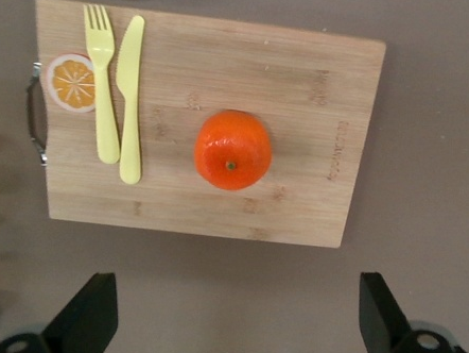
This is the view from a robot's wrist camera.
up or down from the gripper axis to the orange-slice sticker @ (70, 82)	Up.
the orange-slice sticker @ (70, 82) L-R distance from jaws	Left by 0.181 metres.
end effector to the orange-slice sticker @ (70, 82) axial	0.245 metres.
